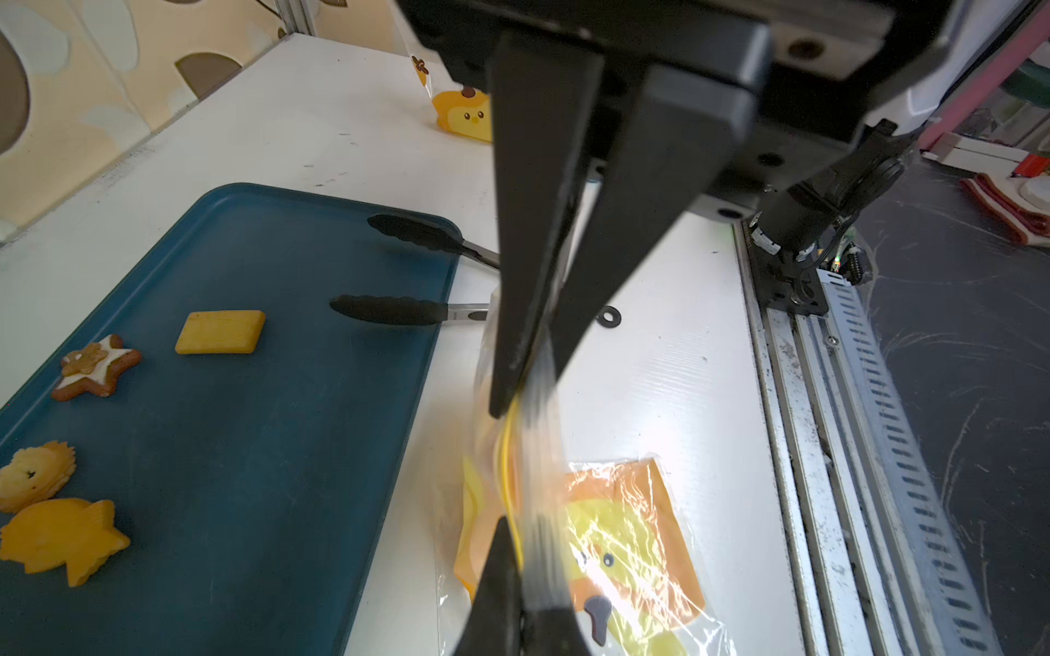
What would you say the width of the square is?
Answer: 0.03 m
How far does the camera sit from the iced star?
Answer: 0.26 m
